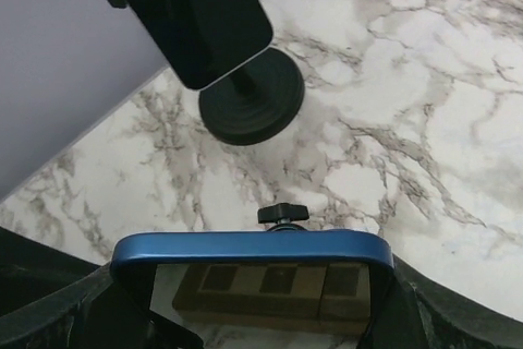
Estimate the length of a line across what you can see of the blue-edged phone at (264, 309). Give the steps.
Real size ≈ 6.9 cm
Edge pixels: (146, 309), (375, 309)
Size in pixels = 375 - 146 = 229 px
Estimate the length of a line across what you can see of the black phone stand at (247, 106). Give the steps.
Real size ≈ 10.7 cm
Edge pixels: (209, 131), (300, 73)
Size in pixels = sqrt((300 - 209)^2 + (131 - 73)^2) = 108 px
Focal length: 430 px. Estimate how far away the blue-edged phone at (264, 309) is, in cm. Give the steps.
Depth = focal length * real size / size in pixels = 430 * 6.9 / 229 = 13.0 cm
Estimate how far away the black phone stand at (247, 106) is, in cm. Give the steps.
Depth = focal length * real size / size in pixels = 430 * 10.7 / 108 = 42.6 cm
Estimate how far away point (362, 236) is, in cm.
10.3
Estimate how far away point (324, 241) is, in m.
0.10
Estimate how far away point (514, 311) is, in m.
0.30
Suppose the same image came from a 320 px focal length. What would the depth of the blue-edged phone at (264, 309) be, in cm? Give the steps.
Depth = focal length * real size / size in pixels = 320 * 6.9 / 229 = 9.6 cm
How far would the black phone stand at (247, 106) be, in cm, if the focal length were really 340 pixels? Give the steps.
Depth = focal length * real size / size in pixels = 340 * 10.7 / 108 = 33.7 cm
